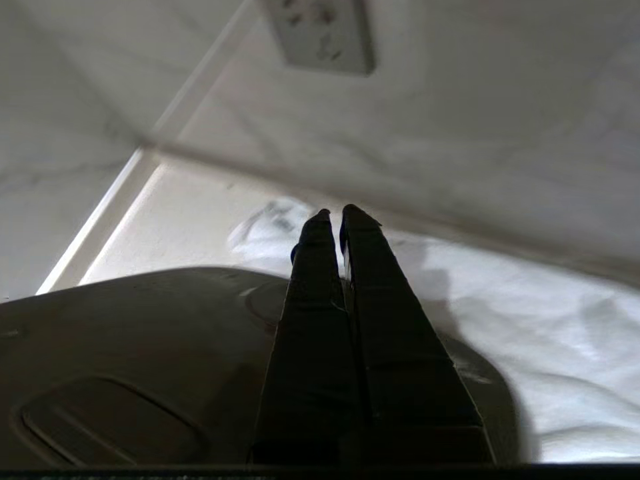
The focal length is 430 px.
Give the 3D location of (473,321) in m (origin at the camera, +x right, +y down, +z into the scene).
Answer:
(0.172, 0.092, 0.492)

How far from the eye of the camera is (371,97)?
40.6 centimetres

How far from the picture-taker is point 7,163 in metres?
0.555

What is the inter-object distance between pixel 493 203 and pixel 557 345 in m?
0.162

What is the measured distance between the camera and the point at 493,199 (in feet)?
1.525

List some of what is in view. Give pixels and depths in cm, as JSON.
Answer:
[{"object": "wall socket", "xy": [322, 33], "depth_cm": 36.4}]

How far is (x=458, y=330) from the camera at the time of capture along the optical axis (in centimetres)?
49.3

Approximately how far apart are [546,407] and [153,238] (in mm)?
558

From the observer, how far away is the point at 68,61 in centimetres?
57.9

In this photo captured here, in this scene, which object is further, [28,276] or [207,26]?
[28,276]

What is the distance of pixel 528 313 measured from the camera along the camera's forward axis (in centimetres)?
48.1

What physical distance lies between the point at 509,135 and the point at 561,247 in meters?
0.179

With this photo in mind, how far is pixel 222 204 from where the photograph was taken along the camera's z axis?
2.129 ft

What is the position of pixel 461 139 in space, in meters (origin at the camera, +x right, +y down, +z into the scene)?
(0.132, -0.094, 0.407)

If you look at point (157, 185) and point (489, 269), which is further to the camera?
point (157, 185)

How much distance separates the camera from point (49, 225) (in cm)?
63.4

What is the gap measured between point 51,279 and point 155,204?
0.194 m

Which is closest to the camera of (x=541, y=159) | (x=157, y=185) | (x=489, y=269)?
(x=541, y=159)
